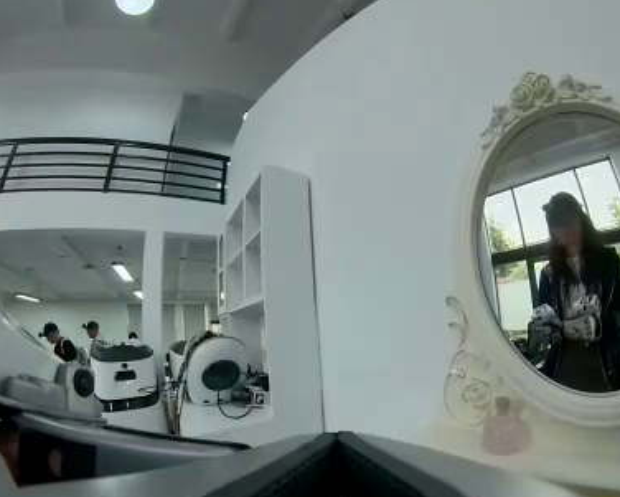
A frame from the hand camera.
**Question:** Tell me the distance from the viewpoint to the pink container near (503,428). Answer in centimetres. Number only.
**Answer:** 31.7

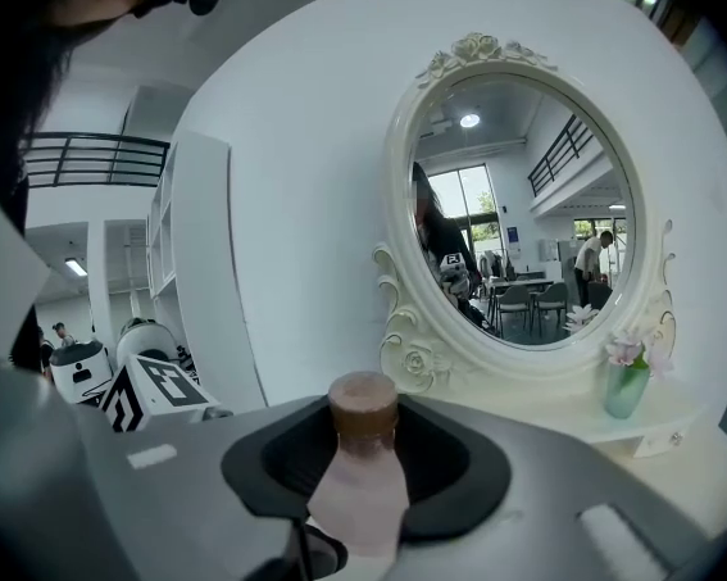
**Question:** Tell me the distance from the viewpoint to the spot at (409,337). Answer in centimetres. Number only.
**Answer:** 36.5

